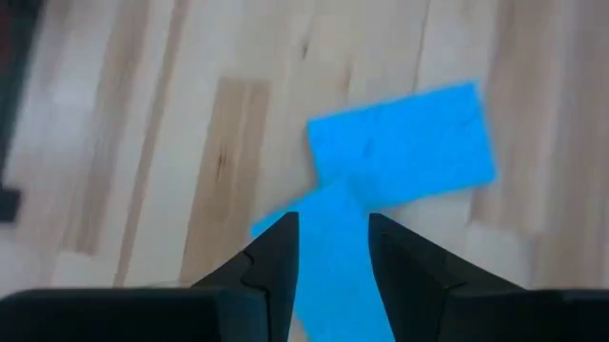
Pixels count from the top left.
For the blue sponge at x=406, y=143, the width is 70 millimetres.
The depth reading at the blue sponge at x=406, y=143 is 218 millimetres.
